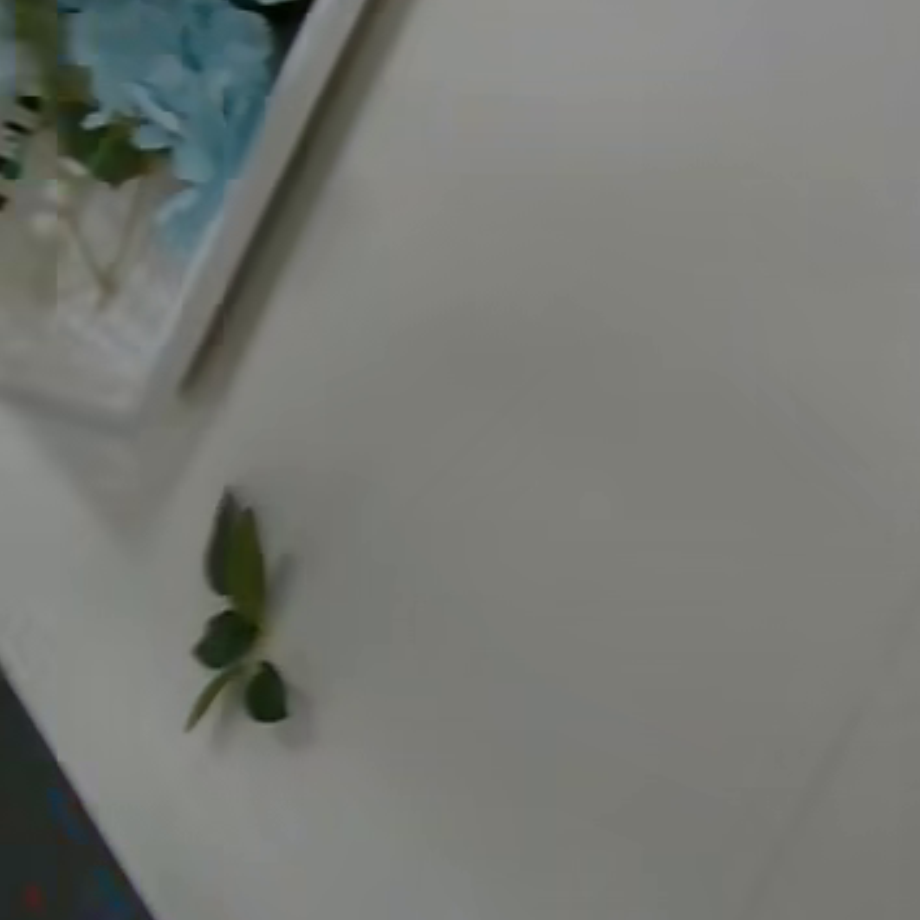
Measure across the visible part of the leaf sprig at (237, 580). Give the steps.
Actual size ~ 11.0 cm
Edge pixels: (237, 497), (237, 690)
Size in pixels = 690 - 497 = 193 px
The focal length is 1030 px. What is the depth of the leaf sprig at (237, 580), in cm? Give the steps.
Distance from the camera = focal length * actual size / size in pixels = 1030 * 11.0 / 193 = 58.7 cm
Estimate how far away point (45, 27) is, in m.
0.572
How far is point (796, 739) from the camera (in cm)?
34.6
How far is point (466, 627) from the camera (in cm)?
45.0
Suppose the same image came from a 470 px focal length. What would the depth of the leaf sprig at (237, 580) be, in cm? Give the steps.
Distance from the camera = focal length * actual size / size in pixels = 470 * 11.0 / 193 = 26.8 cm
